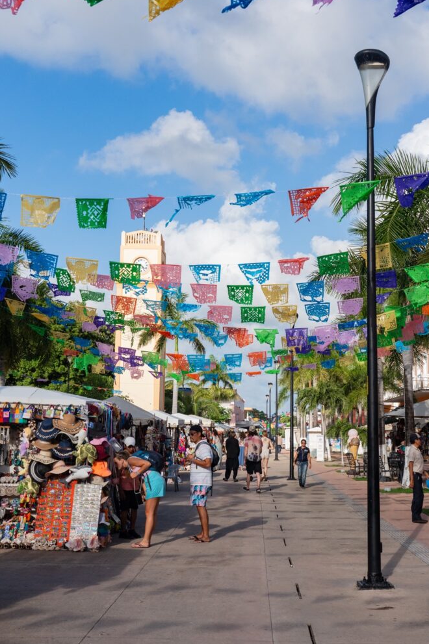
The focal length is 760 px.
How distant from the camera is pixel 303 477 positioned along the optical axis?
24846 mm

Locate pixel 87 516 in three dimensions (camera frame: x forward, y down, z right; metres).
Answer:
(11.37, 2.89, -1.88)

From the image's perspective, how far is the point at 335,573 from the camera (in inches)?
369

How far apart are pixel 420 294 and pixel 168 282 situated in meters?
6.80

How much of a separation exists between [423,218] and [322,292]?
11.2 feet

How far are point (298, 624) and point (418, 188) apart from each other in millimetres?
9226

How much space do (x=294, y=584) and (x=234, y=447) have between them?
19.8 metres

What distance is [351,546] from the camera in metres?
11.6

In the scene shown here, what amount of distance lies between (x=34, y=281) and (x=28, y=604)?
13349 mm

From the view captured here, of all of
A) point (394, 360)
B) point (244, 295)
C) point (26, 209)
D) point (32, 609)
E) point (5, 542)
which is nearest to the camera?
point (32, 609)

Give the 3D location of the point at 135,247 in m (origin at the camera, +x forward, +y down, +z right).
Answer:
(74.35, -7.29, -7.69)

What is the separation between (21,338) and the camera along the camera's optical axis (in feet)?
88.8

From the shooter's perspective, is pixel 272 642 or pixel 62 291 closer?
pixel 272 642

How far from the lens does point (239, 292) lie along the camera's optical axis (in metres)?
19.0

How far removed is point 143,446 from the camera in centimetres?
2488

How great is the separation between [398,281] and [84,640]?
14998 millimetres

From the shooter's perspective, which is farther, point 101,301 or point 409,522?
point 101,301

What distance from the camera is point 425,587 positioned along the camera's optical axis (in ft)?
28.0

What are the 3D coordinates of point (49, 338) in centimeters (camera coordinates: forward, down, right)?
(2846, 63, -612)

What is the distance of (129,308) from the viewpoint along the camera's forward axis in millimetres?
24078

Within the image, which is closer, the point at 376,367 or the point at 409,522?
the point at 376,367

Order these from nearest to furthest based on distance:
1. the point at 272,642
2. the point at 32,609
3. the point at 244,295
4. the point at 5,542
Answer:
the point at 272,642, the point at 32,609, the point at 5,542, the point at 244,295

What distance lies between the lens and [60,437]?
39.0 ft
